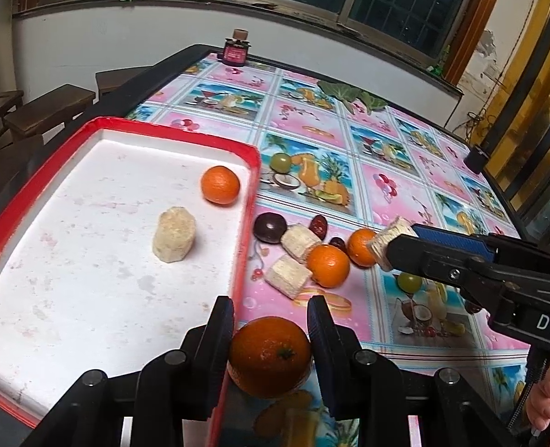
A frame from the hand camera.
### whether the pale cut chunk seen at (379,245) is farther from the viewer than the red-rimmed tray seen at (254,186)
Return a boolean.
false

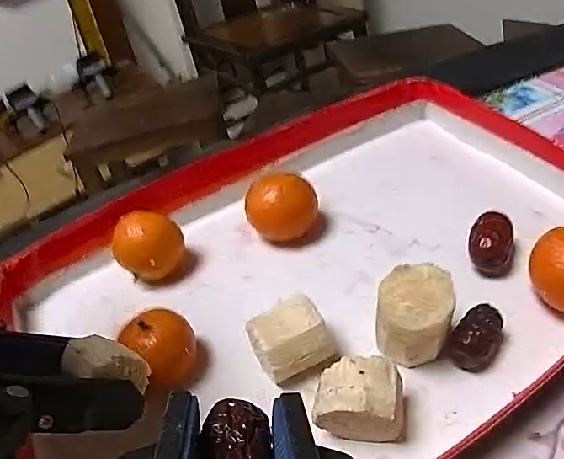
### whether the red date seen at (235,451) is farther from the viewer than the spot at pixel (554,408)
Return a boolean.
false

